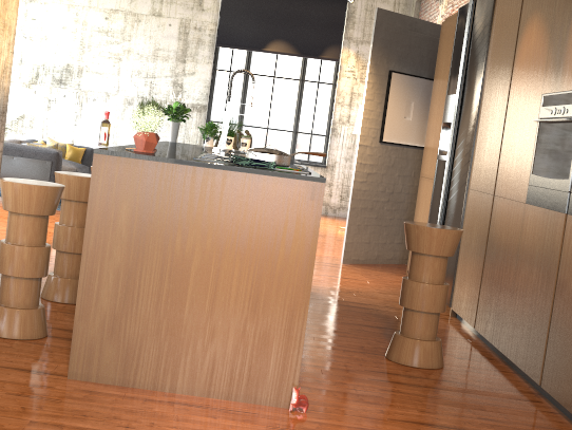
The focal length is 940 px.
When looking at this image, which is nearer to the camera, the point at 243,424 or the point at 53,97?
the point at 243,424

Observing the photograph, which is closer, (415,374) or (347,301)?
(415,374)

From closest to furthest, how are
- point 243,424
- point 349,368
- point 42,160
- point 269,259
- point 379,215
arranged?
point 243,424
point 269,259
point 349,368
point 379,215
point 42,160

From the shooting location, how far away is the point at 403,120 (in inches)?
468

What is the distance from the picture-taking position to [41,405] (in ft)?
14.8

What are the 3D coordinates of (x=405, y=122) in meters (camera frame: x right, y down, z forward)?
(1.50, -1.17, 11.93)

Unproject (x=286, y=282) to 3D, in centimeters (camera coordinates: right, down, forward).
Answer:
(0, 36, 503)

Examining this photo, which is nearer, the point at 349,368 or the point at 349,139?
the point at 349,368

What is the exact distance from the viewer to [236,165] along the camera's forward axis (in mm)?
5166

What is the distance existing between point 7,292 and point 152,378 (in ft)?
4.22

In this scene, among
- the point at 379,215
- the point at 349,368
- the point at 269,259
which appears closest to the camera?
the point at 269,259

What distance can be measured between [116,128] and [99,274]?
1394 centimetres

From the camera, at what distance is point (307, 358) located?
20.7ft

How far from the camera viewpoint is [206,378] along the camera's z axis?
16.6 ft

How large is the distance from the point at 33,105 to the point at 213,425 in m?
15.0

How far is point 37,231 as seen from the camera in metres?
5.73

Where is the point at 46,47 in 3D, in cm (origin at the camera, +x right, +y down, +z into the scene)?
(-478, -336, 1837)

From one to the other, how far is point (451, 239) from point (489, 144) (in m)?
1.99

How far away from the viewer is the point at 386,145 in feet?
38.7

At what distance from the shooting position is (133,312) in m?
5.01

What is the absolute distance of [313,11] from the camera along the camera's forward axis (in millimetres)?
18497

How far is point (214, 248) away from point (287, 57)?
1410 cm

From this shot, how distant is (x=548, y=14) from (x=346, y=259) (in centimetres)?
517
